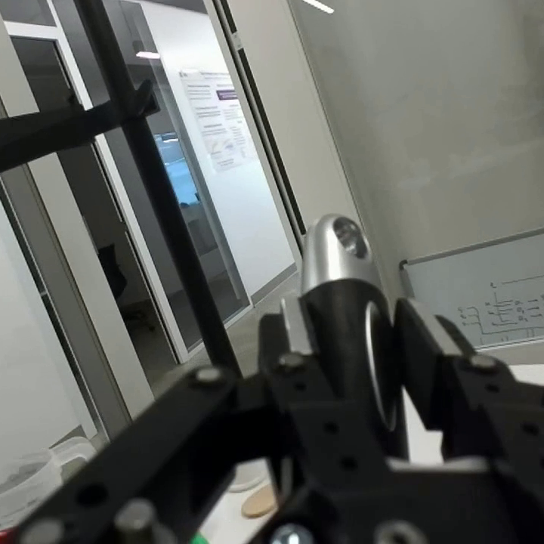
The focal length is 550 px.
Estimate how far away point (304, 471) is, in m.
0.09
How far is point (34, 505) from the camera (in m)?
0.50
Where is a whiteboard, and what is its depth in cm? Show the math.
Position in the image: (529, 288)
Endpoints: (503, 243), (526, 339)
Size in pixels = √((526 - 503)² + (339 - 243)²) = 99 px
Actual size ≈ 31.2 cm
Distance = focal length · actual size / size in pixels = 550 · 31.2 / 99 = 173.3 cm
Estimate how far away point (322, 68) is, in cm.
161.8
